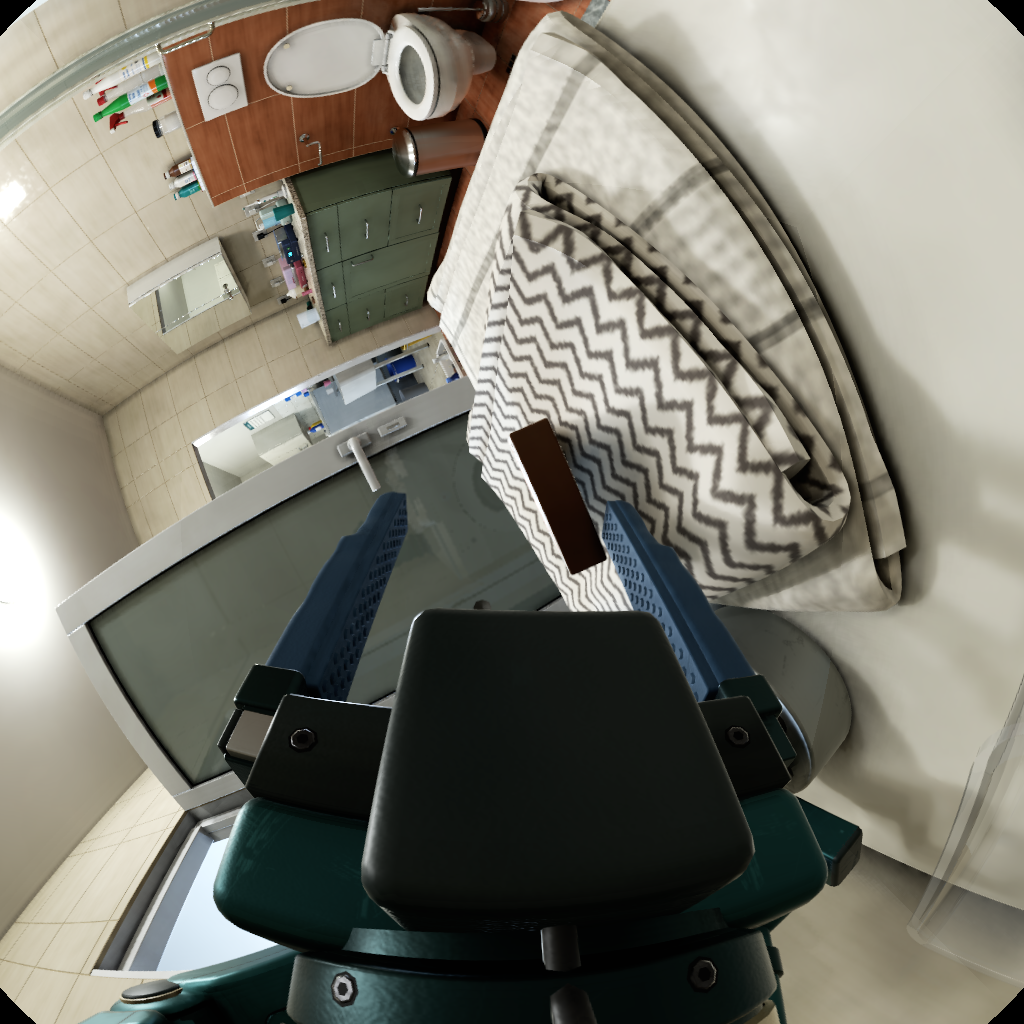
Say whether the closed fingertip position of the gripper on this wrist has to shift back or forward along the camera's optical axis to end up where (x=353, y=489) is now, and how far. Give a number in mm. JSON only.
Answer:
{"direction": "forward", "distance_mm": 779}

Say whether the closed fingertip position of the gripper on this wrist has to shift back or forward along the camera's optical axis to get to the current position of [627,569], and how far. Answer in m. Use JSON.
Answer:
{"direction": "back", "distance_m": 0.032}

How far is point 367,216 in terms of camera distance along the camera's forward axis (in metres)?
1.61

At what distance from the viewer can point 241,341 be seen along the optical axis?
8.203 feet

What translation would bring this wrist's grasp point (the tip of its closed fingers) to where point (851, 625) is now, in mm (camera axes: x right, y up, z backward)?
(186, -60, -2)

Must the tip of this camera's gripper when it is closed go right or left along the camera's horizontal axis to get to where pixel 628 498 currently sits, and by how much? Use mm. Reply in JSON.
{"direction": "right", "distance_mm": 61}

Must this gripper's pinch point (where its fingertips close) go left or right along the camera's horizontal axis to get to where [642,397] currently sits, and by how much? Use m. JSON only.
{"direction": "right", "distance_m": 0.055}

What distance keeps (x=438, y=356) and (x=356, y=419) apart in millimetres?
1952

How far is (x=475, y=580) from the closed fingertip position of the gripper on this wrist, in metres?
0.90

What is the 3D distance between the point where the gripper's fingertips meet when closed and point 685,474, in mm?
74

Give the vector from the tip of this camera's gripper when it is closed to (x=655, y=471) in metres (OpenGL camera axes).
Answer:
(0.065, 0.019, -0.008)

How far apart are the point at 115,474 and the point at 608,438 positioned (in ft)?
11.78

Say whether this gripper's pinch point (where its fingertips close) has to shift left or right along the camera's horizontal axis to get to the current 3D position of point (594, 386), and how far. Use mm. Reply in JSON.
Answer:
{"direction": "right", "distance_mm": 41}

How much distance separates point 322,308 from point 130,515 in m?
2.06

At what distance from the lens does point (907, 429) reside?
0.11m

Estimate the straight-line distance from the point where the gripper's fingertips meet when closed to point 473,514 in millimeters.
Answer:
879

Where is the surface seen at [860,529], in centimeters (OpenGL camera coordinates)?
(13.4, -0.7, -12.4)

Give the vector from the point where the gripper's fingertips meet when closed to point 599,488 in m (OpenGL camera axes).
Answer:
(0.050, 0.014, -0.060)

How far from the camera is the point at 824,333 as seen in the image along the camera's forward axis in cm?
11.7

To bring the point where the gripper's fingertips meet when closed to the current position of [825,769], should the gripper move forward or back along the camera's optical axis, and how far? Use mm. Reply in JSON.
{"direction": "forward", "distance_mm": 49}
